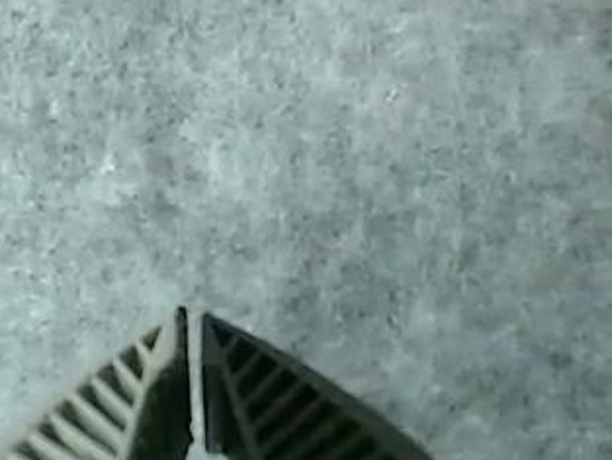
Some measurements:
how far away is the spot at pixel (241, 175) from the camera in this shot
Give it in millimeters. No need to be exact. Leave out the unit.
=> 157
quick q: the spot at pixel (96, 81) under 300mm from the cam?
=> yes
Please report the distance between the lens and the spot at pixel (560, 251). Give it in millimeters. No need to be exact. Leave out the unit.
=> 148
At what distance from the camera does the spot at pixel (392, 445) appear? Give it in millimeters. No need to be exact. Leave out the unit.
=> 101
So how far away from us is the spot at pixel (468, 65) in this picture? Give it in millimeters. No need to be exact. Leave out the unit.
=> 152
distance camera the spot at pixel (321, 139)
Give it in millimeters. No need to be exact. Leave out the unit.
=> 155
